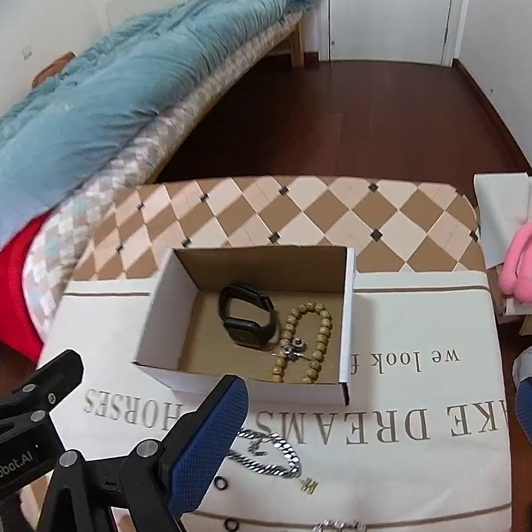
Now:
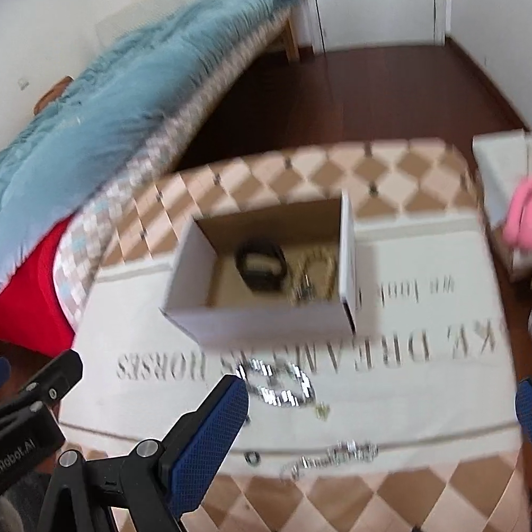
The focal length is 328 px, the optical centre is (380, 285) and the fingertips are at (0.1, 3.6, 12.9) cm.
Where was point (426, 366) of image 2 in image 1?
[423, 444]
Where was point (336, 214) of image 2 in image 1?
[337, 270]
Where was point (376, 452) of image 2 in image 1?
[364, 531]
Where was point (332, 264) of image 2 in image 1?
[326, 323]
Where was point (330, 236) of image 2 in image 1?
[326, 291]
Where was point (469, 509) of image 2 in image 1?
out of view
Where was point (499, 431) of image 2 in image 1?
[492, 513]
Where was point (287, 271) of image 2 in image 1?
[276, 324]
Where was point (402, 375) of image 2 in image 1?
[397, 453]
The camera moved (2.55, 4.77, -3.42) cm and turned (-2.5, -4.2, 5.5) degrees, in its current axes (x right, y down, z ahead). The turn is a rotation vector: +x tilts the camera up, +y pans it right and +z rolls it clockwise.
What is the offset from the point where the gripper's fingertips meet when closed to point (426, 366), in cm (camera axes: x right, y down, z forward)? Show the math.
Same point in image 1: (423, 444)
Lens distortion: too large to triangulate
Estimated depth ≈ 29.1 cm
Right of the camera ≈ 4.2 cm
Down from the camera ≈ 7.3 cm
From the fingertips = (right, down, depth) - fingertips = (4.2, 7.3, 29.1) - (0.1, 3.6, 12.9) = (4.1, 3.7, 16.2) cm
Between the fingers? no
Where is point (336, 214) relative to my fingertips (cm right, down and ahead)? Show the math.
Same point in image 1: (337, 270)
Lens distortion: small
With the camera's turn undone = (337, 270) rotated by (2.5, 4.2, -5.5) degrees = (359, 259)
Disparity in y = 259 - 214 = 45 px
Pixels from centre = 259 - 285 = -26 px
Depth = (focal length * move down - pixels from centre * move ahead) / disparity = (328 * 4.77 - (-26) * (-3.42)) / 45 = (1564.56 - 88.92) / 45 = 1475.64 / 45 = 32.8 cm
Right of the camera ≈ -4.6 cm
Down from the camera ≈ -7.3 cm
From the fingertips = (right, down, depth) - fingertips = (-4.6, -7.3, 32.8) - (0.1, 3.6, 12.9) = (-4.7, -10.9, 19.9) cm
Between the fingers? no
